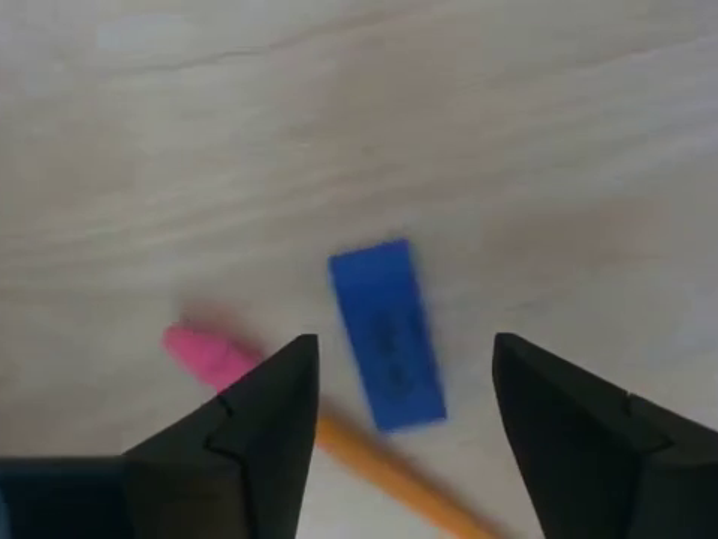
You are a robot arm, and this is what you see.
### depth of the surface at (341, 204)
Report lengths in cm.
about 11.3 cm

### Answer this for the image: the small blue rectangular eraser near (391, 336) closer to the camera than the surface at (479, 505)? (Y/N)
Y

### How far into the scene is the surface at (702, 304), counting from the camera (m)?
about 0.121 m

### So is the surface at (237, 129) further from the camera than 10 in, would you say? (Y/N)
N

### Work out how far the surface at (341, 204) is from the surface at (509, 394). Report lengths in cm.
about 5.5 cm

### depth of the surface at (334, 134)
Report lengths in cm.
about 10.7 cm

